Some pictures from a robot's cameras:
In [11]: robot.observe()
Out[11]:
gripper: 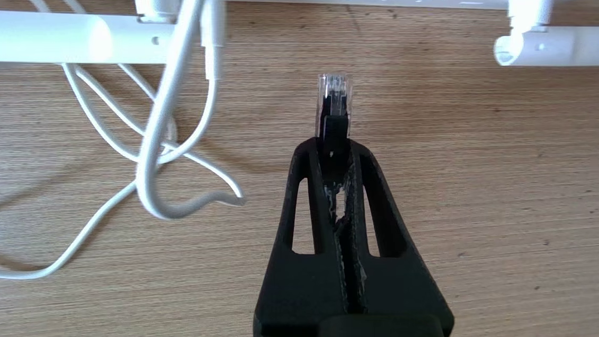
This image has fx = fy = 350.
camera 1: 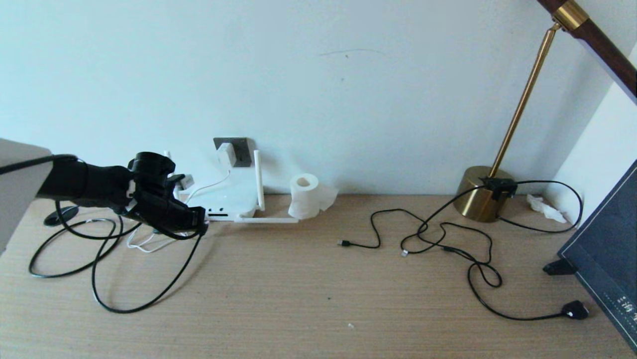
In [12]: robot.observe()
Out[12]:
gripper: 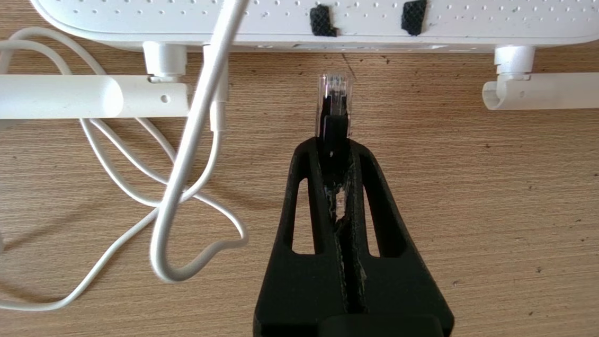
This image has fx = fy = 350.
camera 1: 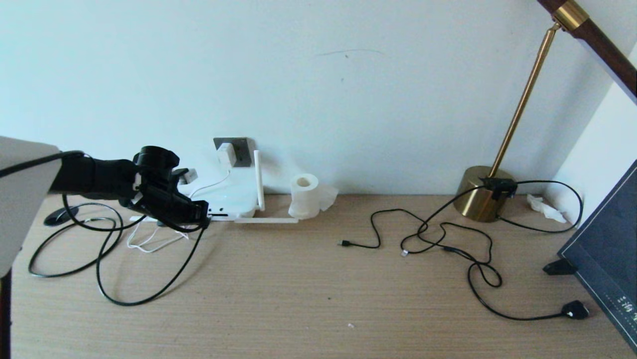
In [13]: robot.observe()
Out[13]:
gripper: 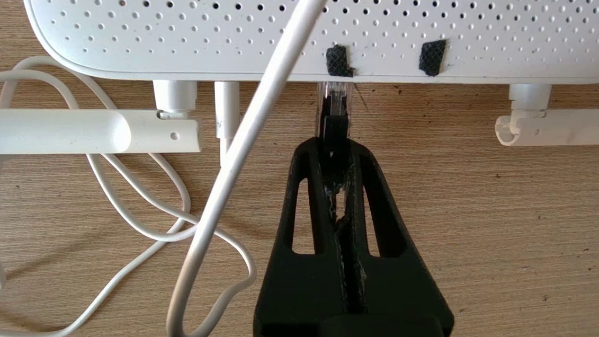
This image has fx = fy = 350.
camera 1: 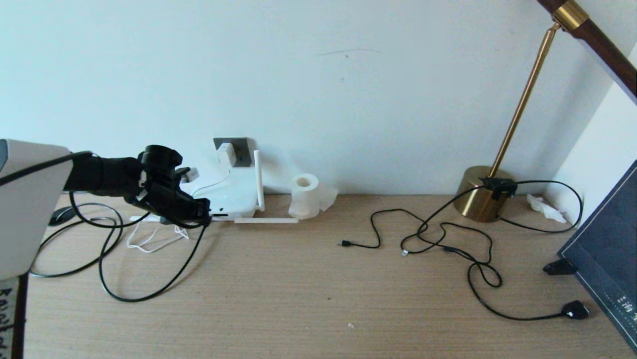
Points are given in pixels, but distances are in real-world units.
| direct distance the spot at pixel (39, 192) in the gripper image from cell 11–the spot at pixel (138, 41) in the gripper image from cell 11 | 83 mm |
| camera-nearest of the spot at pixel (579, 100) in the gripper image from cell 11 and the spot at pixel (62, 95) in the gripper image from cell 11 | the spot at pixel (62, 95) in the gripper image from cell 11 |
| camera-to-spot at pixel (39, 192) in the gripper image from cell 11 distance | 141 mm |
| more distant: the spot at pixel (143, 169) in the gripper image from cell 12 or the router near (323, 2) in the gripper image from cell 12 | the spot at pixel (143, 169) in the gripper image from cell 12 |
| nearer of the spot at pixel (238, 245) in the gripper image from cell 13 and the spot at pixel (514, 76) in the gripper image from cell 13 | the spot at pixel (514, 76) in the gripper image from cell 13 |
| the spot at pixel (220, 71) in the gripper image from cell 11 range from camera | 116 mm |
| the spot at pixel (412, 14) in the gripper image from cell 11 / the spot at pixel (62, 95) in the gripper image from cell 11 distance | 146 mm |
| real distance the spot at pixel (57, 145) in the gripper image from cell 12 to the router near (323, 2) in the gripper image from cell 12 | 123 mm |
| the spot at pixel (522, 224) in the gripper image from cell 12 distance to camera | 179 mm |
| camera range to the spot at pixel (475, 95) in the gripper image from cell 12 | 161 mm |
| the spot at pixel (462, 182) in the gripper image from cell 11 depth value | 165 mm |
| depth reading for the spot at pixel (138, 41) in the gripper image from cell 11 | 107 mm |
